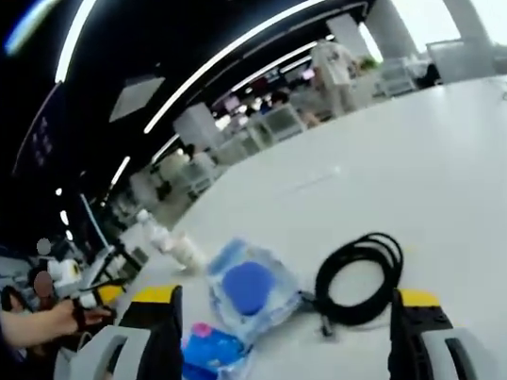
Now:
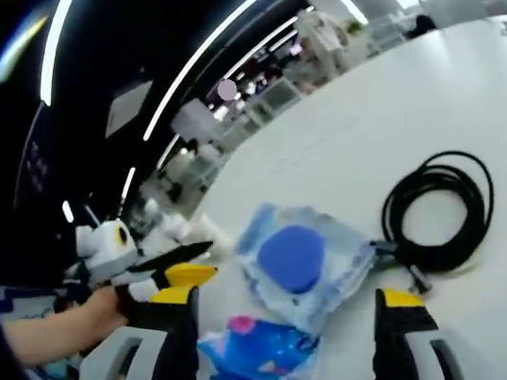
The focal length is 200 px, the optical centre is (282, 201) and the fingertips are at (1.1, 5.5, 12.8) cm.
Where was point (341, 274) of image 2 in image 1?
[276, 308]
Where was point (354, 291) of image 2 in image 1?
[281, 322]
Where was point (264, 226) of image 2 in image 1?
[233, 256]
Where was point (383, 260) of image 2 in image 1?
[306, 306]
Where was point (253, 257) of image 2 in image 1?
[219, 279]
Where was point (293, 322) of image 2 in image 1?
[237, 334]
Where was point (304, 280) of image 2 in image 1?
[252, 306]
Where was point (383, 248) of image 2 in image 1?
[306, 297]
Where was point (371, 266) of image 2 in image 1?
[296, 308]
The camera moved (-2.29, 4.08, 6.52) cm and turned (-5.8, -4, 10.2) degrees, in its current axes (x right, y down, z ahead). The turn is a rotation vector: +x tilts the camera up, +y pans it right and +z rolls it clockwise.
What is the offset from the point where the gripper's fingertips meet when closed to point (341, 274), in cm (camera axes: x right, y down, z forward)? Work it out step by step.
In image 1: (276, 308)
Lens distortion: too large to triangulate
Estimated depth ≈ 16.6 cm
Right of the camera ≈ 5.3 cm
Down from the camera ≈ 6.5 cm
Offset = (right, down, depth) − fingertips = (5.3, 6.5, 16.6) − (1.1, 5.5, 12.8) = (4.2, 1.0, 3.8) cm
Would the fingertips close on that exact spot? no
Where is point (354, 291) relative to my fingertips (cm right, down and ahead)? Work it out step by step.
In image 1: (281, 322)
Lens distortion: too large to triangulate
Estimated depth ≈ 13.9 cm
Right of the camera ≈ 5.7 cm
Down from the camera ≈ 7.1 cm
Offset = (right, down, depth) − fingertips = (5.7, 7.1, 13.9) − (1.1, 5.5, 12.8) = (4.6, 1.6, 1.1) cm
Would the fingertips close on that exact spot? maybe
